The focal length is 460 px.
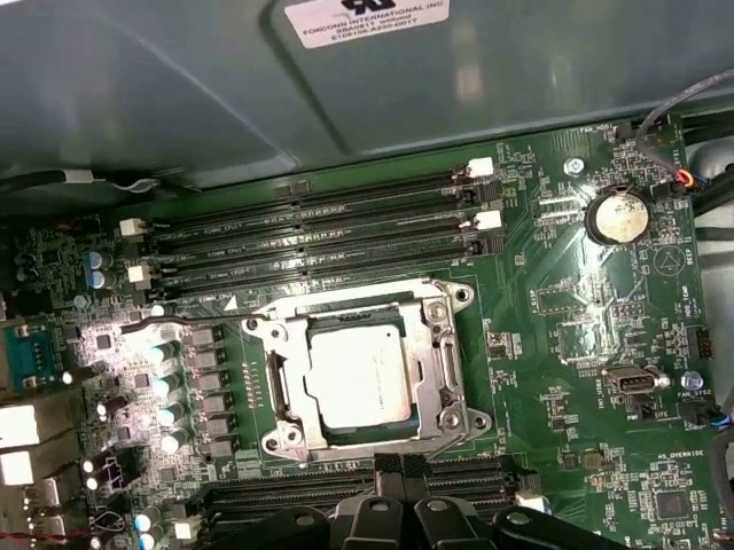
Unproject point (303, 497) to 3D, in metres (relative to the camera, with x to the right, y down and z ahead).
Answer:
(-0.028, 0.098, 0.204)

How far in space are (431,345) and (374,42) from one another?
124 millimetres

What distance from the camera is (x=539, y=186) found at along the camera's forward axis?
0.189 meters

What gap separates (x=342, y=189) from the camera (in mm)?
196

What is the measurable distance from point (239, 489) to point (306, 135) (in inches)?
6.25

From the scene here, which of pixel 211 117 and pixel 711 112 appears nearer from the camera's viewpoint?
pixel 211 117

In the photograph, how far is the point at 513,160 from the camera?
0.621ft

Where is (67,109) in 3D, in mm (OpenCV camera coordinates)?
(-75, -43, 112)

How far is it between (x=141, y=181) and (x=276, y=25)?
0.123m

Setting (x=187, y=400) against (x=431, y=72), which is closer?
(x=431, y=72)

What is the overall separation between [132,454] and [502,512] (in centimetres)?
18.4

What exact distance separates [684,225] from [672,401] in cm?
7.3

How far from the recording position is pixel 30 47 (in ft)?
0.273

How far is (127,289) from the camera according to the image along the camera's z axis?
21.2 centimetres

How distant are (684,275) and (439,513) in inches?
5.87

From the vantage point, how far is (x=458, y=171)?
18.3 cm

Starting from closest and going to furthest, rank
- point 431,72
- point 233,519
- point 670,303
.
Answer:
1. point 431,72
2. point 670,303
3. point 233,519

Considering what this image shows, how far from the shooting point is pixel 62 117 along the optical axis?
0.117 m

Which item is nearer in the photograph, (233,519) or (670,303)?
(670,303)

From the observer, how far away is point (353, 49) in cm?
9.9

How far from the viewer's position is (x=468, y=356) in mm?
196

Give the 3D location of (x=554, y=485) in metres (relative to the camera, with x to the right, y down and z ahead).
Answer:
(0.082, 0.088, 0.194)

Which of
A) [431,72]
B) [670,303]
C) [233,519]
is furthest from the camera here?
[233,519]
